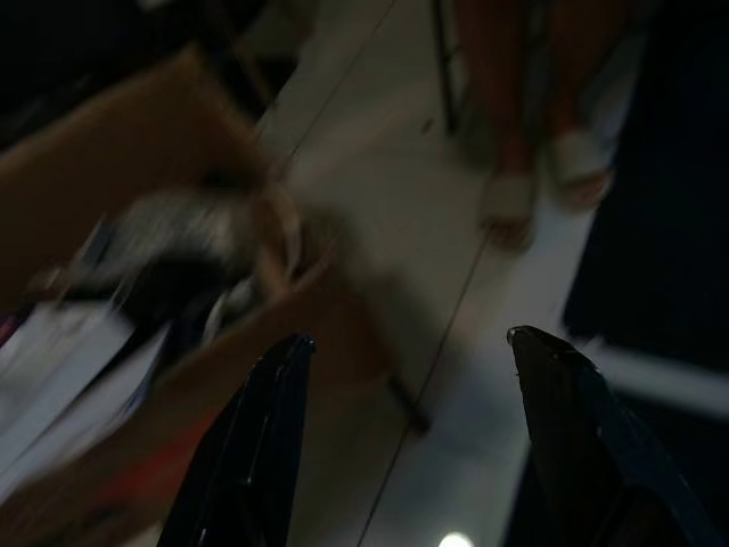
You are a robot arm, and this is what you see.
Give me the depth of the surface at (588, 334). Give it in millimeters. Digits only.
760
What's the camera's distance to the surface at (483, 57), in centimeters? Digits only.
82.6
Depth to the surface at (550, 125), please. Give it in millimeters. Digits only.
956
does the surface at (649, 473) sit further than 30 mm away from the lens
Yes
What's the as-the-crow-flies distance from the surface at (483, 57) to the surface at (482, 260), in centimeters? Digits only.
36.9
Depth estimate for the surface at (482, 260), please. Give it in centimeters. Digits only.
87.7
